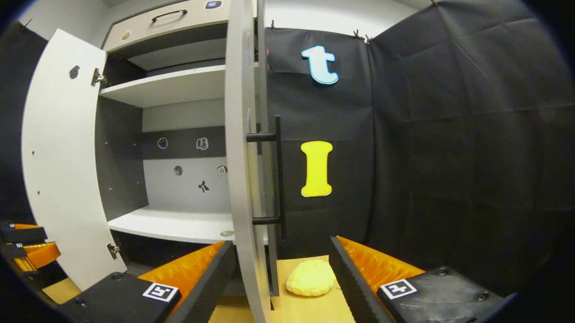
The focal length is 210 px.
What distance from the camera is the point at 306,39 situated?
96.8 centimetres

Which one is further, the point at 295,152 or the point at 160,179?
the point at 295,152

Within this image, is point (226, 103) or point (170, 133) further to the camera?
point (170, 133)

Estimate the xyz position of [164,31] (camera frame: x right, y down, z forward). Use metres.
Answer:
(-0.326, -0.390, 0.369)

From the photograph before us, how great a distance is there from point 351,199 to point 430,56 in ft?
2.91

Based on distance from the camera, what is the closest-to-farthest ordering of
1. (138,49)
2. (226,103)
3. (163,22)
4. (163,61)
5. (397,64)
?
1. (226,103)
2. (163,22)
3. (138,49)
4. (163,61)
5. (397,64)

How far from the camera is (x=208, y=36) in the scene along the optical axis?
0.45 m

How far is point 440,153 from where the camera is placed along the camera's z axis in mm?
667

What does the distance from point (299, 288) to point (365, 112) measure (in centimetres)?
95.8

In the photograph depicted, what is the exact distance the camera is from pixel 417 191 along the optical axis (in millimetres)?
779

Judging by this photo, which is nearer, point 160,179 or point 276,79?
point 160,179

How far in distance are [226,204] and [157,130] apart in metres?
0.38

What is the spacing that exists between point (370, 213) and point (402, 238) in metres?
0.26

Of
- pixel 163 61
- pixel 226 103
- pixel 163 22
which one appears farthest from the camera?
pixel 163 61

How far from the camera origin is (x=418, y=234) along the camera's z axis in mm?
746

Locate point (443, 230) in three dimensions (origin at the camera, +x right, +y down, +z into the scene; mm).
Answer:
(642, 330, 620)

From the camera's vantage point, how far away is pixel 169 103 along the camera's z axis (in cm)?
59.5

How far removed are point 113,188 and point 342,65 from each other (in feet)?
3.94

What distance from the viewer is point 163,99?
544 millimetres

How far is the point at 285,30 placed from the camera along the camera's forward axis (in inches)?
37.68

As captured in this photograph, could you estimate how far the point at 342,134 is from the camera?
0.99 m

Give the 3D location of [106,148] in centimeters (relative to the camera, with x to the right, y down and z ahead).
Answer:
(-52.8, -3.3, 42.7)

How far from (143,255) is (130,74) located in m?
0.75
